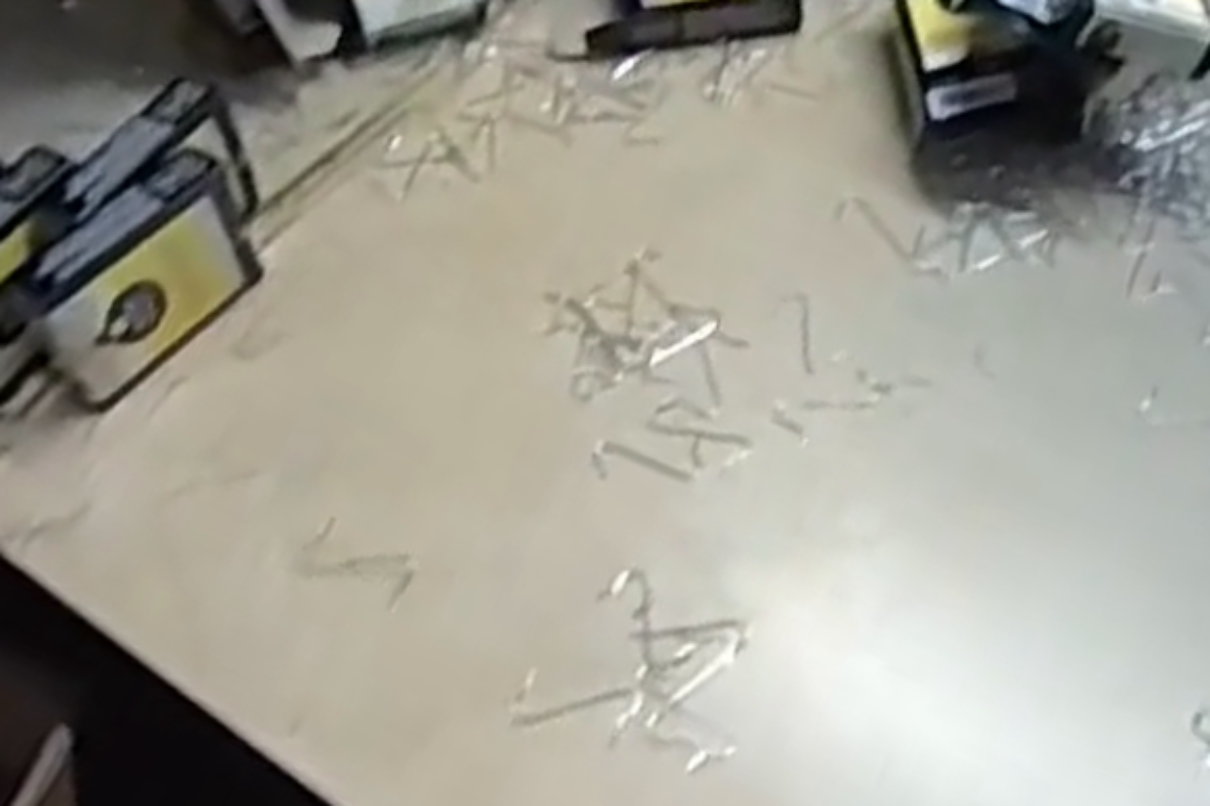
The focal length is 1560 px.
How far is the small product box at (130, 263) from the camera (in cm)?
51.1
